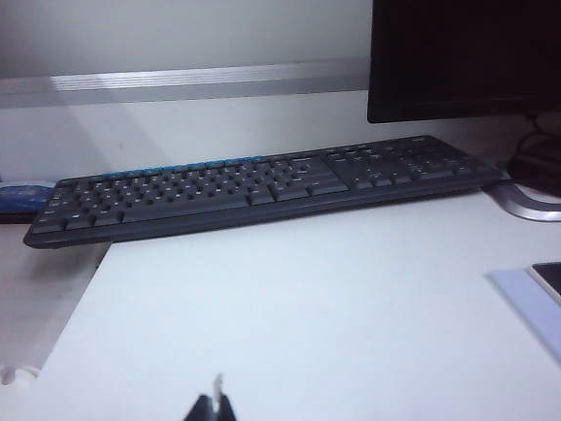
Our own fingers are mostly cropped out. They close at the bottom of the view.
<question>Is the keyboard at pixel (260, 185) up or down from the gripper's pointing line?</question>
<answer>You'd move down.</answer>
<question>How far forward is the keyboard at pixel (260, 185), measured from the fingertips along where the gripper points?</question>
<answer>Looks like 33.2 centimeters.</answer>
